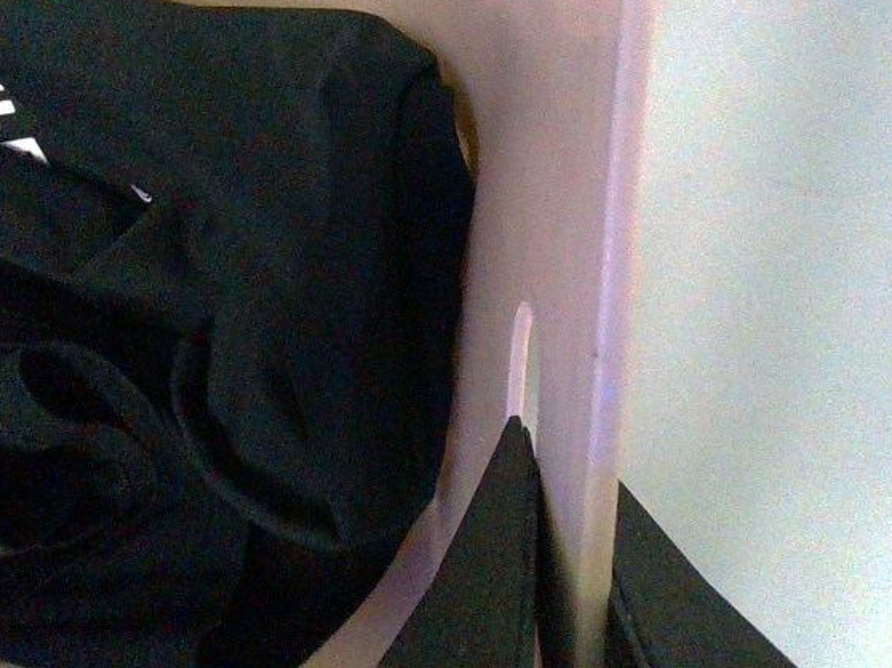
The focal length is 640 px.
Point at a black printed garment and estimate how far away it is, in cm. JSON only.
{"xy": [216, 200], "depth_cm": 21.7}
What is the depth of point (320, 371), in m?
0.208
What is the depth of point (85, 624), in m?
0.230
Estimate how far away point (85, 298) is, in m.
0.244
